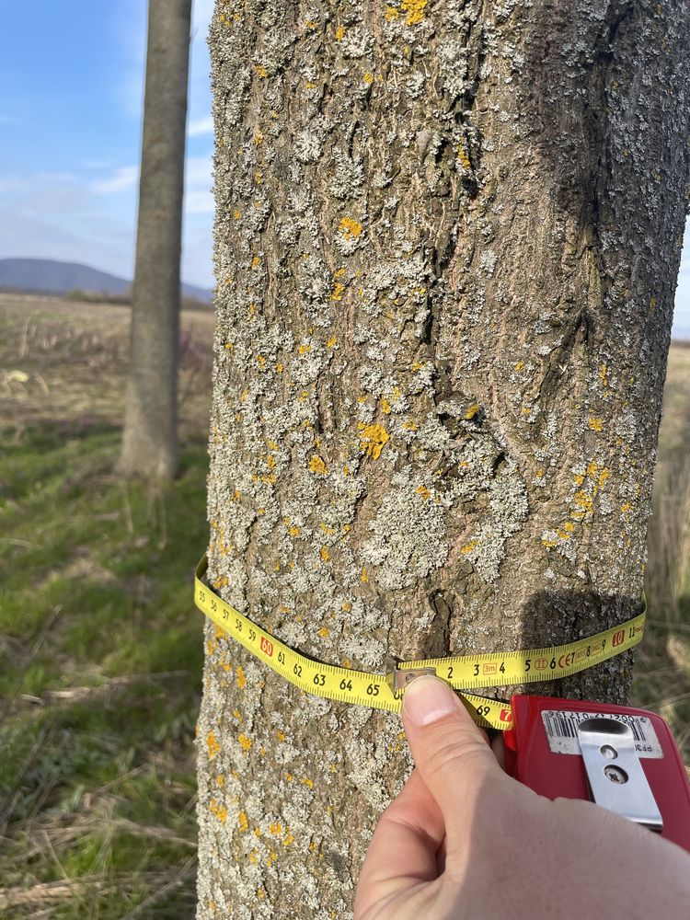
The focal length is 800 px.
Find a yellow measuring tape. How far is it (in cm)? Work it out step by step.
Position in the image: (408, 670)
Edge pixels: (194, 600), (636, 644)
Apparent span = sqrt((636 - 194)^2 + (644 - 600)^2) = 444 px
True span ≈ 19.0 cm
Distance from the camera = focal length * true span / apparent span = 800 * 19.0 / 444 = 34.2 cm
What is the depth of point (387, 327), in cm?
31.3
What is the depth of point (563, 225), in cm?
30.5
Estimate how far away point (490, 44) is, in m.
0.29
